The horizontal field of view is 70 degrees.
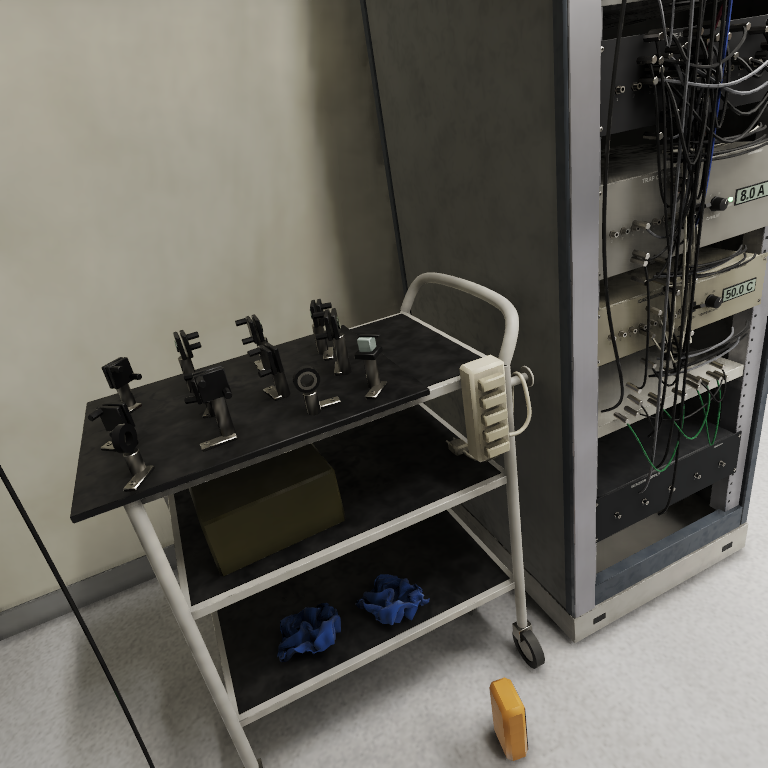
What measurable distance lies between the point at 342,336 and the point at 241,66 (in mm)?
920

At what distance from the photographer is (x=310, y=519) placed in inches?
42.30

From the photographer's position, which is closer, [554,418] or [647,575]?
[554,418]

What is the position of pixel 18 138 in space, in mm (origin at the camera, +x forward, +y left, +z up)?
(1343, 891, 598)

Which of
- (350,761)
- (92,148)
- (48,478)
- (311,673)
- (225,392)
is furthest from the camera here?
(48,478)

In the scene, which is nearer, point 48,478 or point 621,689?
point 621,689

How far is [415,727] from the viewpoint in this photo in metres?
1.298

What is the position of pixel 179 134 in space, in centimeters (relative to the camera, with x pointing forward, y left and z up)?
(147.7, 54.8, 66.9)

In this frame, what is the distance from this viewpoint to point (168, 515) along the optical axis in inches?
72.70

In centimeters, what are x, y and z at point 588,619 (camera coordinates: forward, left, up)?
(139.7, -51.9, -59.7)

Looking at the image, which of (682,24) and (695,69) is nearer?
(695,69)

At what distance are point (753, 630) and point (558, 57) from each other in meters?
1.401

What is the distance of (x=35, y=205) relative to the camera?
1.403m

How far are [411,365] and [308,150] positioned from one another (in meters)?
0.871

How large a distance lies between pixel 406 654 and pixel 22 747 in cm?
101.2

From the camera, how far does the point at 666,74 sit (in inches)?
36.59

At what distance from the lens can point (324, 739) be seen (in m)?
1.308

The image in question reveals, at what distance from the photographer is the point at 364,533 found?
3.545ft

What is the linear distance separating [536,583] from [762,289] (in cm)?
91.2

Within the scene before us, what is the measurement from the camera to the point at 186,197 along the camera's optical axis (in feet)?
5.041

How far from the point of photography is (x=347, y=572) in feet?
4.650

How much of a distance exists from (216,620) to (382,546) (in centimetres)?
45.0

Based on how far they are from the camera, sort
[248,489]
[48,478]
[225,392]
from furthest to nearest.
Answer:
[48,478] > [248,489] > [225,392]
